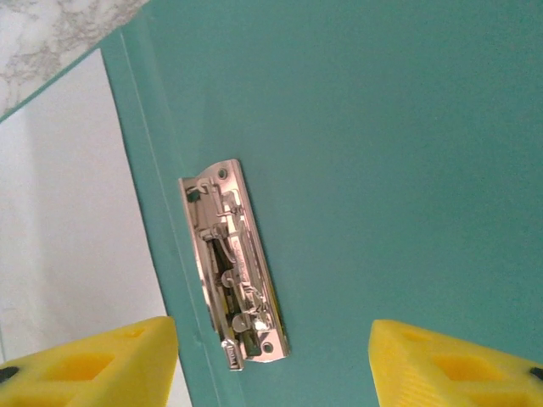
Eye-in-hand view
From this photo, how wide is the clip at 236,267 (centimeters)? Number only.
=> 3.3
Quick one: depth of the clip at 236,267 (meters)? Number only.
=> 0.159
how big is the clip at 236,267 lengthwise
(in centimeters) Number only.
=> 9.6
